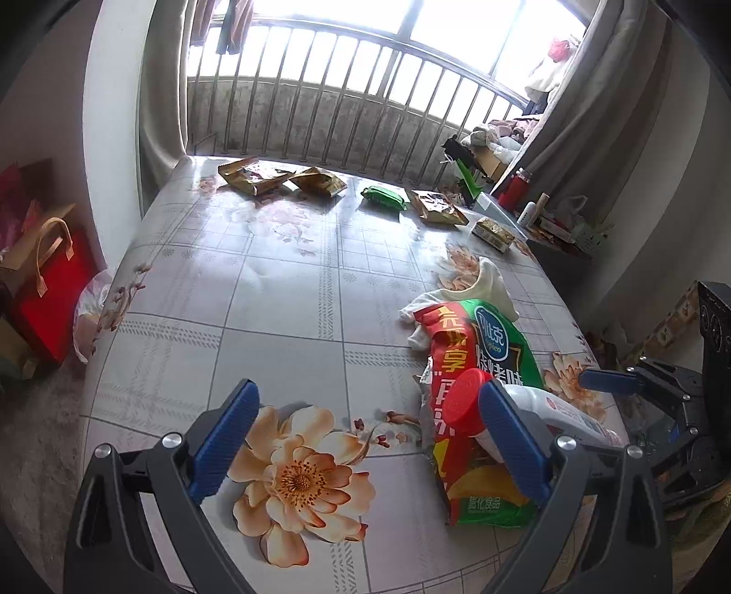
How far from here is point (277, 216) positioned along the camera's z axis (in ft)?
1.100

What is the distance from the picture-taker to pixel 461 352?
198 mm

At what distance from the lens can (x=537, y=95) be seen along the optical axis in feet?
4.046

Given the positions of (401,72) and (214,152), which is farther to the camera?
(214,152)

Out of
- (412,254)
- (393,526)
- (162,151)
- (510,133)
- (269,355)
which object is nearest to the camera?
(393,526)

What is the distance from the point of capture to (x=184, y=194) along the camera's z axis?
1.057ft

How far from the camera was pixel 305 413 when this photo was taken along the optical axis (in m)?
0.179

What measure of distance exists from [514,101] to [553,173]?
107.8cm

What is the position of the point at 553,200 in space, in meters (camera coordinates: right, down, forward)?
(0.885, -0.509, 1.046)

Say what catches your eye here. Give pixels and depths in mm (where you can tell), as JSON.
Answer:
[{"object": "crumpled white tissue", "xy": [484, 288], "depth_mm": 294}, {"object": "small box", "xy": [494, 231], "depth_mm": 449}, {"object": "bottle", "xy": [539, 411]}, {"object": "green packet", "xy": [384, 197], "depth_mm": 421}, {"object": "red bag", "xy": [50, 283]}]

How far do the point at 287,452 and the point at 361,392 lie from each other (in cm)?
7.1

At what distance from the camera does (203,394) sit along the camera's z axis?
0.164 m

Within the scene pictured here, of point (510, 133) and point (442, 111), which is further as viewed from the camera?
point (442, 111)

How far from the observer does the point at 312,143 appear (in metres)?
1.703

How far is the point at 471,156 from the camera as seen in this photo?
133.9 cm

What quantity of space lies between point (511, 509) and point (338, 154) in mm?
2080

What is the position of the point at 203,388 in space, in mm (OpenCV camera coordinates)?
(-112, 55, 166)

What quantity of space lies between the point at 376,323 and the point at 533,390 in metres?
0.147
